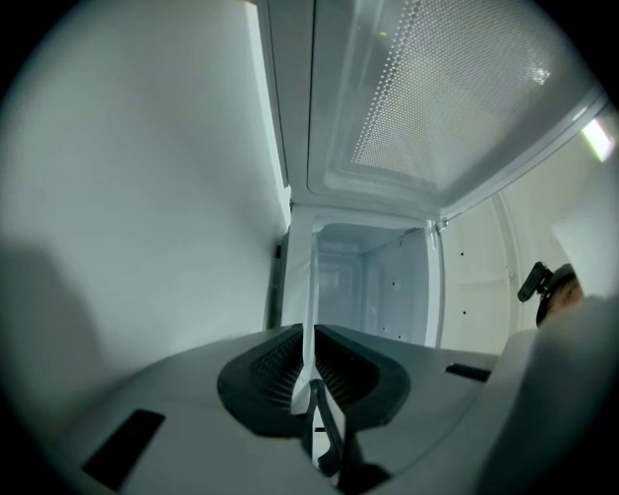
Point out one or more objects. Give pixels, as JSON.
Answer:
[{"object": "plate", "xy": [312, 291]}]

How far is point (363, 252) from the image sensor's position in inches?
16.62

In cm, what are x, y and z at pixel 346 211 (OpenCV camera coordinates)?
(5.0, -4.9, 19.2)

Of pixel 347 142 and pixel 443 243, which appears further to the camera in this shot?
pixel 443 243

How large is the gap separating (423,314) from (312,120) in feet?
0.88

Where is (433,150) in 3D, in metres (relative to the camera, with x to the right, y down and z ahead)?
(0.107, -0.085, 0.093)

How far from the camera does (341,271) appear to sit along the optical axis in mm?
440

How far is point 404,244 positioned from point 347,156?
20.8 cm

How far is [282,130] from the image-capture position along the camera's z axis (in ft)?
0.30

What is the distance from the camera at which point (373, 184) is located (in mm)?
146

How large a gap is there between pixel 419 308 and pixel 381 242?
170 mm

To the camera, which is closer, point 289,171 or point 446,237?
point 289,171

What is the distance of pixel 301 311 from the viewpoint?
16.6 centimetres

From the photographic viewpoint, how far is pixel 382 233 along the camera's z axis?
0.908 ft

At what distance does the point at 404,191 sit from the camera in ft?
0.48

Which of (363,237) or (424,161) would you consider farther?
(363,237)

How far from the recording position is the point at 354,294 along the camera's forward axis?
42.6cm

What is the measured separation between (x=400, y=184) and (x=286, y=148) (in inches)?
4.81
